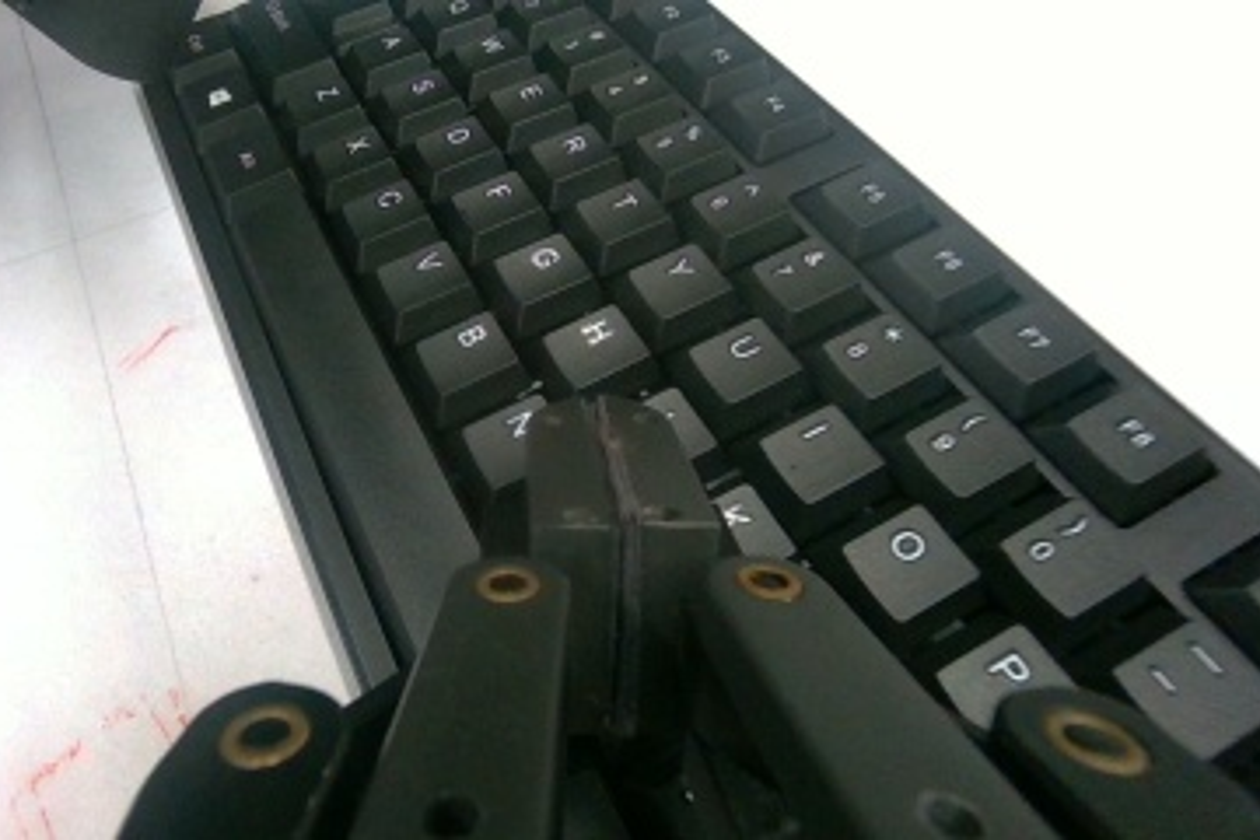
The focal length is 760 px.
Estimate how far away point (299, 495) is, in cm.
12.0
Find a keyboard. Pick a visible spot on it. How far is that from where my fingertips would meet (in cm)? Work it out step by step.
Where the fingertips would meet: pixel (583, 463), depth ≈ 11.2 cm
Keyboard: pixel (624, 211), depth ≈ 13.8 cm
Forward = object depth - fingertip depth = 13.8 - 11.2 = 2.6 cm
Right of the fingertips ≈ 1.0 cm
Down from the fingertips ≈ -4.4 cm
Total distance = sqrt(forward^2 + right^2 + down^2) = sqrt(2.6^2 + 1.0^2 + (-4.4)^2) = 5.2 cm
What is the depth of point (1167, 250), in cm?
15.6
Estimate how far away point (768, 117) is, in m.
0.149
